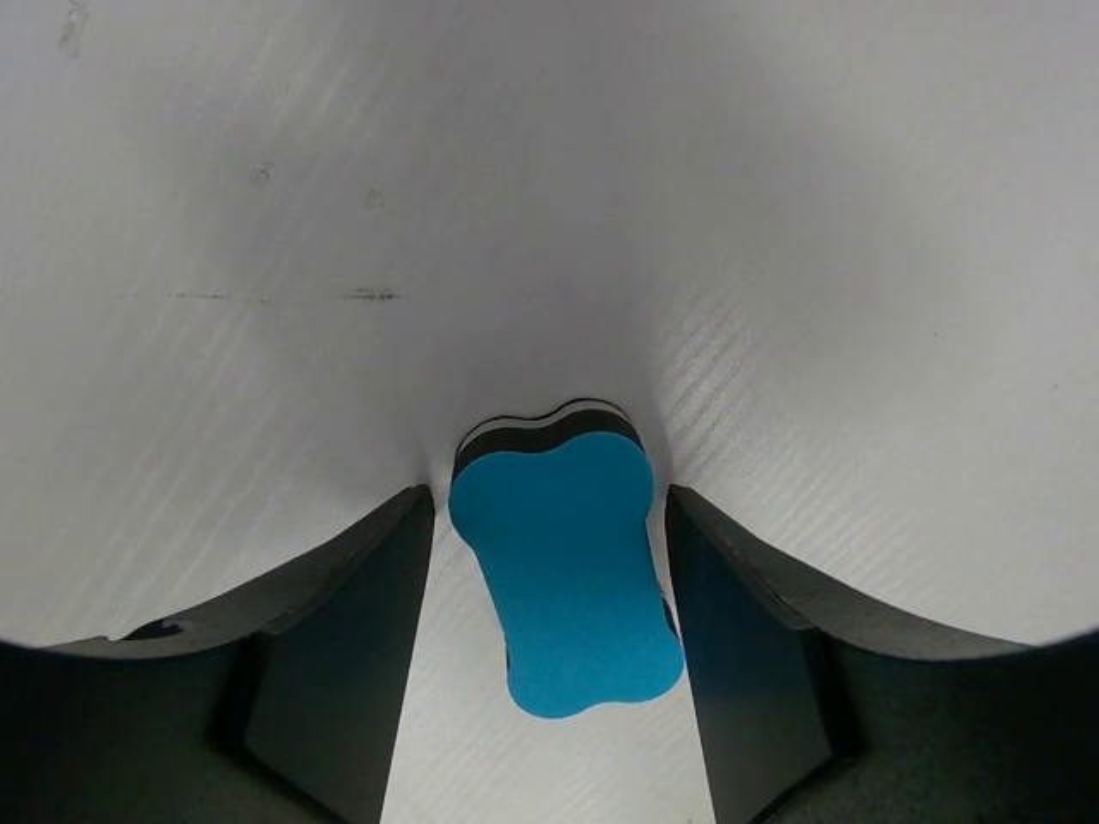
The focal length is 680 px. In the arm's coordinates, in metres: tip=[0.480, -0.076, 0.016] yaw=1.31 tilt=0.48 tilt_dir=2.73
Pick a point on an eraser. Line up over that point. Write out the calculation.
Eraser: pixel (567, 567)
Where the gripper would land: (545, 500)
Gap right in the image ≈ 0.004 m
Gap up in the image ≈ -0.007 m
Image right, in the arm's axes = (cos(yaw), sin(yaw)) = (cos(1.31), sin(1.31)) = (0.258, 0.966)
Image up, in the arm's axes = (-sin(yaw), cos(yaw)) = (-0.966, 0.258)
Move = gap right × image right + gap up × image up = 0.004 × (0.258, 0.966) + (-0.007) × (-0.966, 0.258) = (0.008, 0.002) m
Goal = tip + move = (0.480, -0.076) + (0.008, 0.002) = (0.488, -0.074) m
Distance to move = √(0.008² + 0.002²) = 0.008 m
Lined up already (within 0.02 m)? 0.008 < 0.02, so yes
